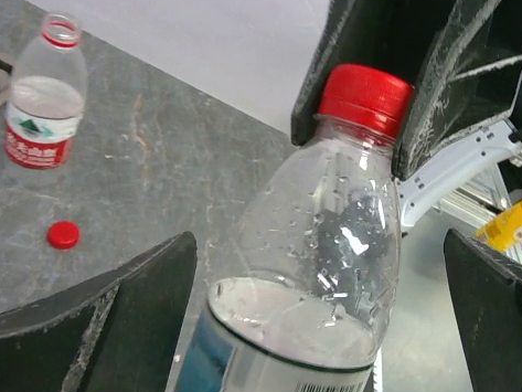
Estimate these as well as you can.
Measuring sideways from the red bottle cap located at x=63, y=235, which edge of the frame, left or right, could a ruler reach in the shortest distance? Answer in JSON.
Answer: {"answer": "left"}
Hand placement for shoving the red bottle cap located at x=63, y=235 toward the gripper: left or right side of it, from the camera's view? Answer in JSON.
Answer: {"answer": "left"}
